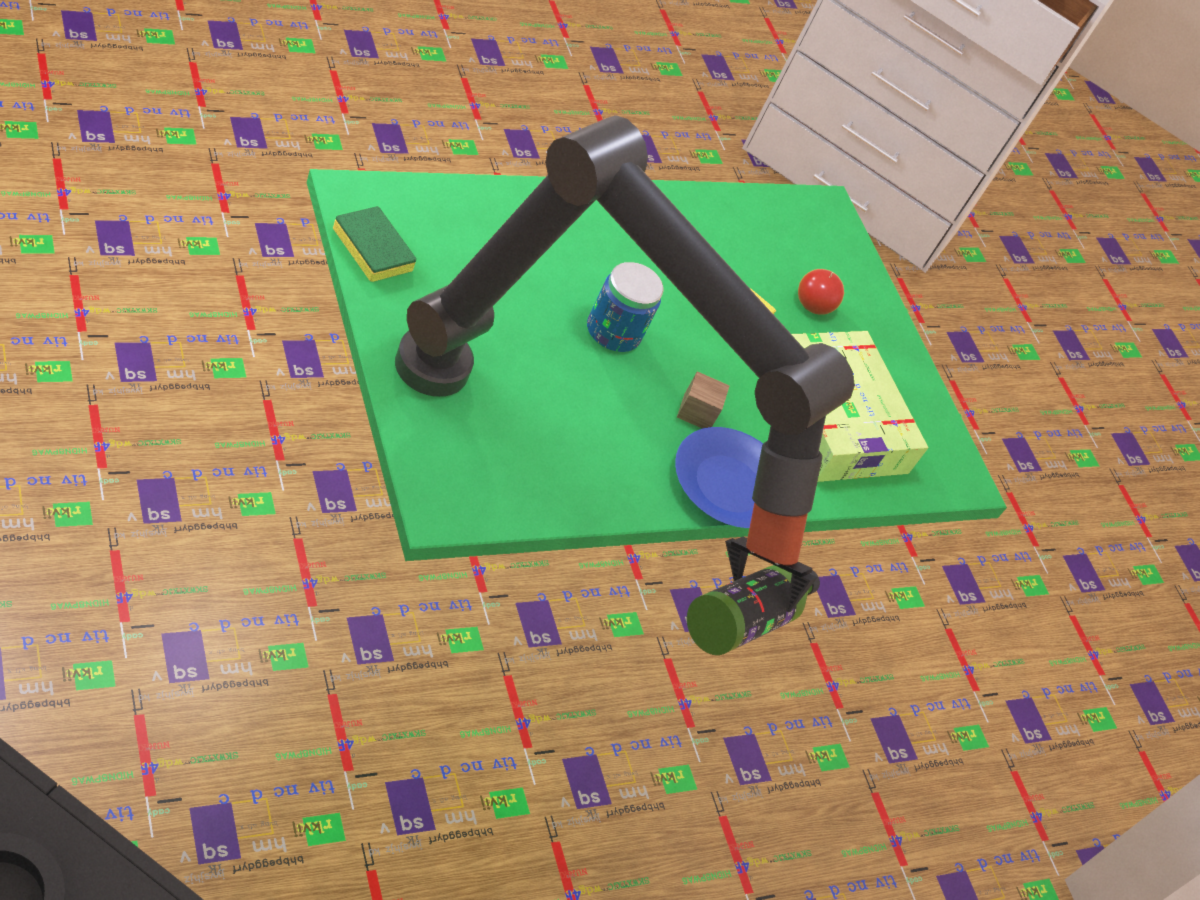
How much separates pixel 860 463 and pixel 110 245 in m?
1.702

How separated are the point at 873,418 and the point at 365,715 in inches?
41.33

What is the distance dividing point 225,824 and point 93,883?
1.181 meters

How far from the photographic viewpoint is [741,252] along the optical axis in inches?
96.06

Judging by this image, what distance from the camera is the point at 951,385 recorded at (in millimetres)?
3736

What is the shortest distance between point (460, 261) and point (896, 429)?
25.20 inches

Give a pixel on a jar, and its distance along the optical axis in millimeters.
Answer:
[625, 307], 2159 millimeters

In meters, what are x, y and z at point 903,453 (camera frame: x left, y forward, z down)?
(-0.412, 2.208, 0.005)

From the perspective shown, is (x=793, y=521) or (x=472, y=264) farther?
(x=472, y=264)

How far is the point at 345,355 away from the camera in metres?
3.212

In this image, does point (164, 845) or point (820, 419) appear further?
point (164, 845)

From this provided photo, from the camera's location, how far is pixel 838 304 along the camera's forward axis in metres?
2.380

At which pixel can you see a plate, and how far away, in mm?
[720,472], 2146 mm

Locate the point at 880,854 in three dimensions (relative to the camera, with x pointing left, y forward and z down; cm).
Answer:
(-49.9, 289.6, 72.0)

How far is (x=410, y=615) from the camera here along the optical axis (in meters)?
2.890

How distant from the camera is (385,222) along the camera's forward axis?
220.3cm

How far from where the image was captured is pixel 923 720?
3.113 meters

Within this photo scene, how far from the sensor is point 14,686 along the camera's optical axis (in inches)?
101.34
